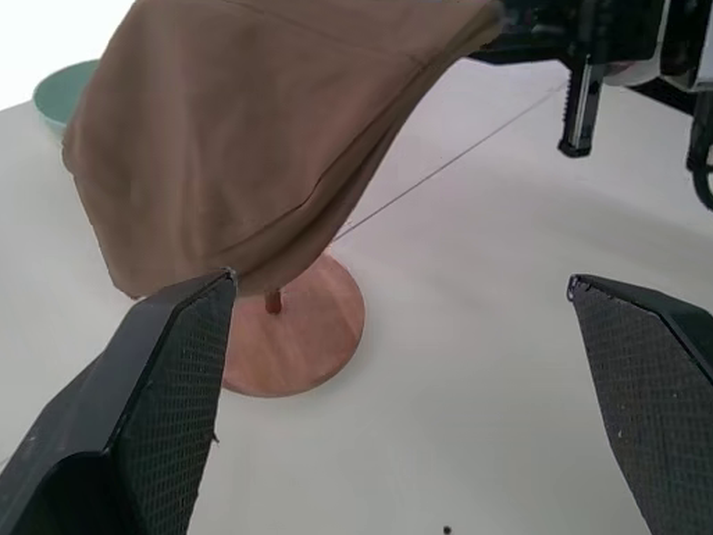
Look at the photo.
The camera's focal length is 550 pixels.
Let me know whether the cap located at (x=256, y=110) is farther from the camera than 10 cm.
yep

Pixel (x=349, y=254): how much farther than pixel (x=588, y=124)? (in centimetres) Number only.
24

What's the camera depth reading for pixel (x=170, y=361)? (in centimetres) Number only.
7

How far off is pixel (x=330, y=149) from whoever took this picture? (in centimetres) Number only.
20

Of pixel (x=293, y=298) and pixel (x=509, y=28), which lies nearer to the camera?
pixel (x=509, y=28)

